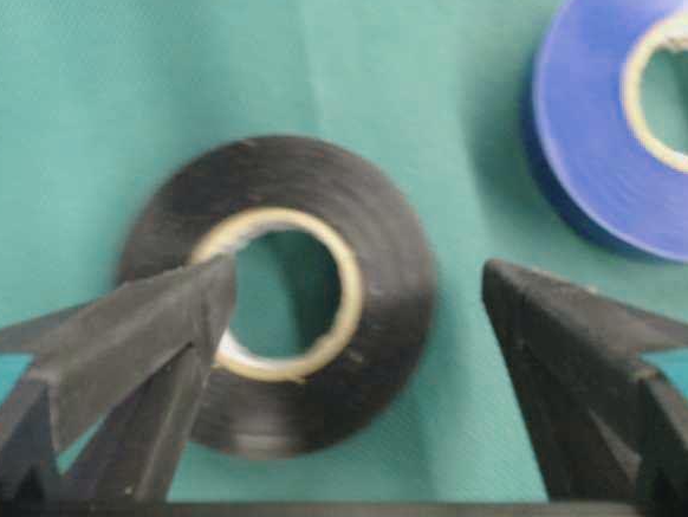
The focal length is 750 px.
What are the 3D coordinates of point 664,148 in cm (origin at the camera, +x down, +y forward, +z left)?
(-2.4, 16.2, -6.9)

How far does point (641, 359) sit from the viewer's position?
0.101 metres

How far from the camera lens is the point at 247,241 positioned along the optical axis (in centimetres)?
17.6

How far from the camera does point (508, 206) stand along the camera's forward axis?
0.587 feet

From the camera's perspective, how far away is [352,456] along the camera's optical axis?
17.6cm

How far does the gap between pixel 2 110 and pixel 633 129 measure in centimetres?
14.5

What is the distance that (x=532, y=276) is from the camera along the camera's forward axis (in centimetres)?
14.6

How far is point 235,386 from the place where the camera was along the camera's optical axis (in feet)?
0.556

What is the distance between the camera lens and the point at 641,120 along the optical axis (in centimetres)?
16.2

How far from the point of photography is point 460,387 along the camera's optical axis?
0.580ft

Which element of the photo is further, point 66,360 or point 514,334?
point 514,334

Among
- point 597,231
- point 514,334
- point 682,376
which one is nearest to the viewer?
point 682,376

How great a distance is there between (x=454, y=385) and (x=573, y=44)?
0.265 feet

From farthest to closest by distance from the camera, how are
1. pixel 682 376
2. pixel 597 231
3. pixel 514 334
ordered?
1. pixel 597 231
2. pixel 514 334
3. pixel 682 376

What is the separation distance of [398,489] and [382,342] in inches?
1.46

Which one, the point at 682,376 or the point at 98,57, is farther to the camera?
the point at 98,57

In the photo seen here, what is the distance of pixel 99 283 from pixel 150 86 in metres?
0.049

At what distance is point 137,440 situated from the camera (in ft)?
0.428

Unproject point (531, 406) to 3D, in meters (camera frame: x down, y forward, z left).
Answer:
(0.027, 0.138, -0.034)

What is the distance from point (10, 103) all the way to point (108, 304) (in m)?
0.080

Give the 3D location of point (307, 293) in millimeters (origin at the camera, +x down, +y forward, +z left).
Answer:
(8, 178, 9)

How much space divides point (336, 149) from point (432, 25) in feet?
0.133
